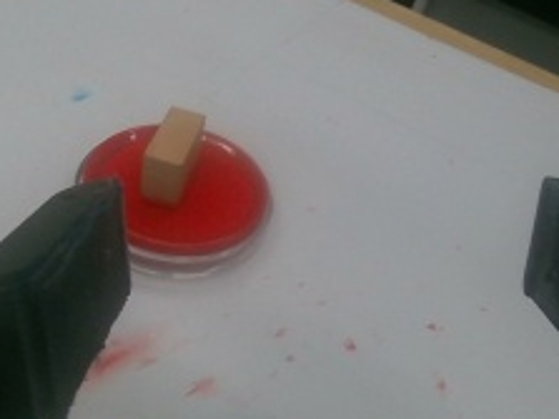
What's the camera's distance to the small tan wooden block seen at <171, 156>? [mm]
198 mm from the camera.
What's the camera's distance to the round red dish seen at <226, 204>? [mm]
222 mm from the camera.
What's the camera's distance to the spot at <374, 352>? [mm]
207 mm from the camera.
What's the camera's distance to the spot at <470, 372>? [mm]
211 mm from the camera.
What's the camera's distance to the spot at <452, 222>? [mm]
276 mm from the camera.
